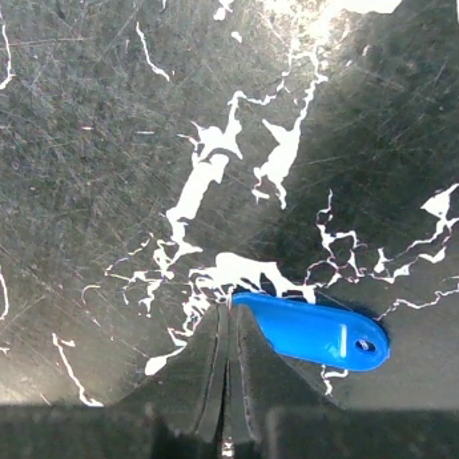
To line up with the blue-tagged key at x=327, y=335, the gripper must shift right.
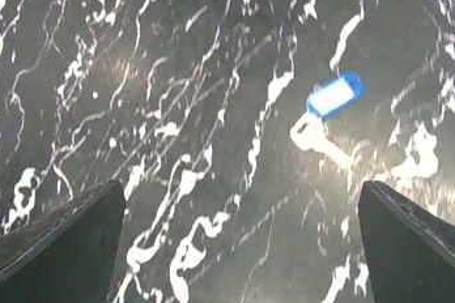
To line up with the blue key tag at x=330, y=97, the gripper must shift right.
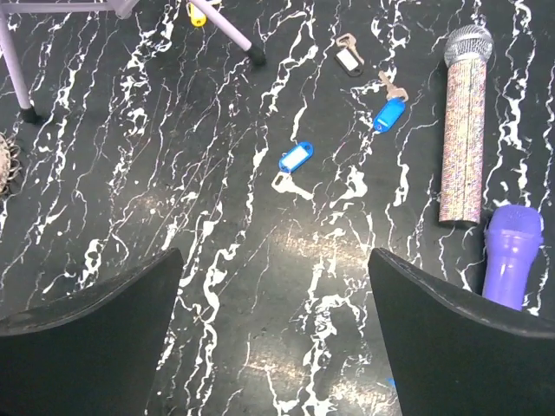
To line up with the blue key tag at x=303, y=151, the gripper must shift right.
